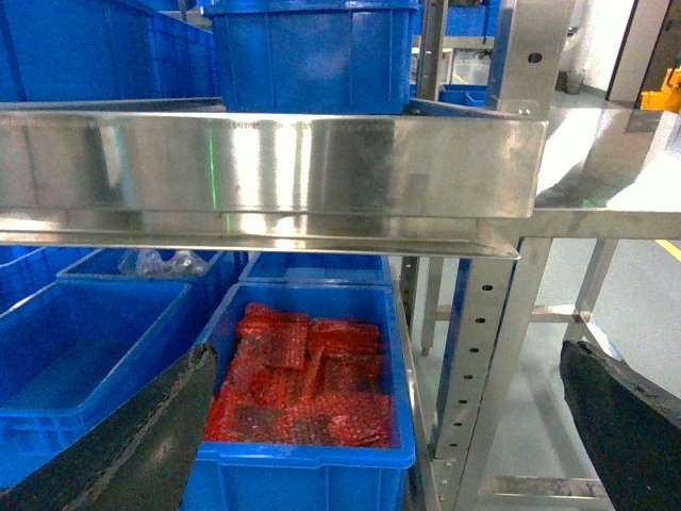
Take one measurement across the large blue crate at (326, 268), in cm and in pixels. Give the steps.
Real span ≈ 34.5 cm
Opposite edges: (247, 266), (390, 270)
Span in the image = sqrt((390 - 247)^2 + (270 - 266)^2) = 143 px
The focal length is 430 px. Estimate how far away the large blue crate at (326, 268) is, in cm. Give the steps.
Distance = focal length * real span / span in the image = 430 * 34.5 / 143 = 103.7 cm
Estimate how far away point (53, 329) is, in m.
0.944
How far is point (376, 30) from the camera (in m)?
0.683
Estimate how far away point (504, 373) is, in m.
0.635
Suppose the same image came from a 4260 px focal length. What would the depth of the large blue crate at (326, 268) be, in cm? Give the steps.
Distance = focal length * real span / span in the image = 4260 * 34.5 / 143 = 1027.8 cm
